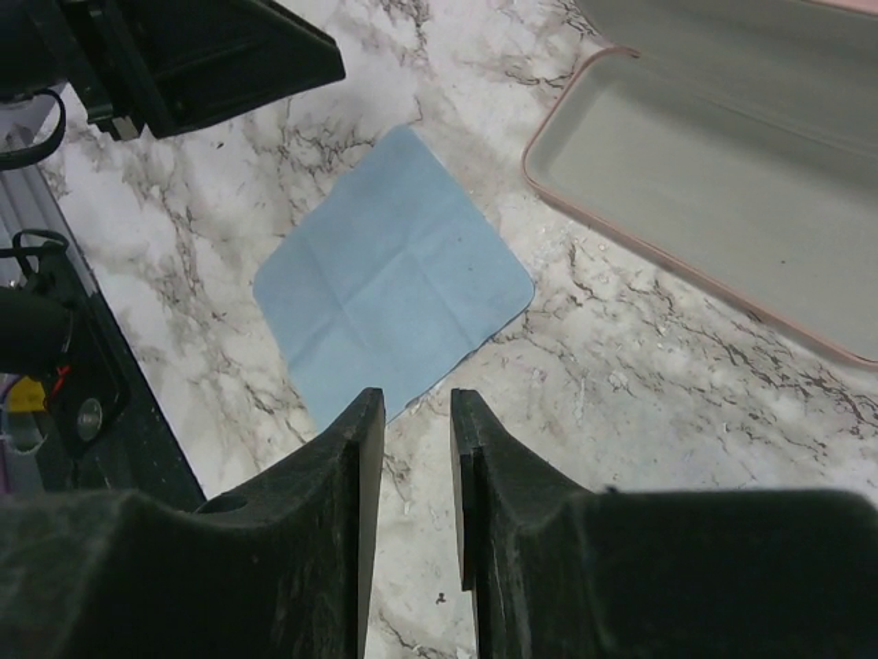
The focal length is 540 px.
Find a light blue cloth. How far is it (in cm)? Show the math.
Pixel: (394, 280)
Endpoints: (288, 362), (474, 206)
Apparent span = sqrt((474 - 288)^2 + (362 - 206)^2) = 243 px
Real span: about 13.6 cm
Depth = focal length * real span / apparent span = 540 * 13.6 / 243 = 30.2 cm
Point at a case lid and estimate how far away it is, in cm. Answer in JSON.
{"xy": [793, 62], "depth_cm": 16.5}
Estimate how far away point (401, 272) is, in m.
0.28
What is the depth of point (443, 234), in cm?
27.3
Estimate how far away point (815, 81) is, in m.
0.17
